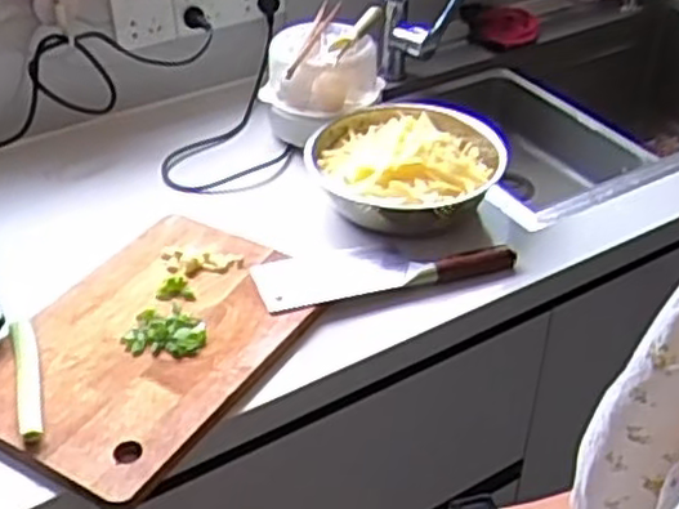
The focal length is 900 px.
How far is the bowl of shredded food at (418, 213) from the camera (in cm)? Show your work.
Edges: (303, 161), (508, 161)
Physical size ≈ 24.5 cm
Apparent size = 508 − 303 = 205 px
Distance = focal length × physical size ÷ apparent size = 900 × 24.5 ÷ 205 = 107.6 cm
